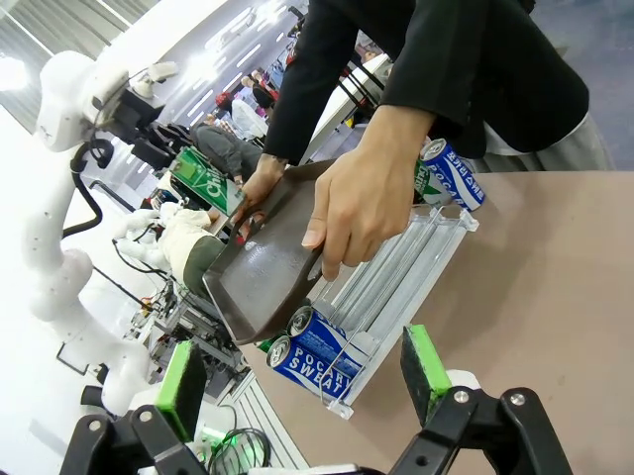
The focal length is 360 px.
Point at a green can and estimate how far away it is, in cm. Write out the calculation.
Pixel: (199, 175)
Edges: (196, 194), (217, 170)
Size in the image = √((217 − 196)² + (194 − 170)²) = 32 px
Real size ≈ 5.1 cm
Depth = focal length × real size / size in the image = 360 × 5.1 / 32 = 57.4 cm
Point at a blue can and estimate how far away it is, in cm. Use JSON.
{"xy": [441, 158], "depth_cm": 53.6}
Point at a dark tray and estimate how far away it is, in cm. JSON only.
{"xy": [261, 279], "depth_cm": 56.2}
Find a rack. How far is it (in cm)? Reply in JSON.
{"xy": [379, 299], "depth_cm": 61.8}
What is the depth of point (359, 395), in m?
0.515
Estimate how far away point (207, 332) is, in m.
2.951
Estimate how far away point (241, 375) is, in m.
2.730
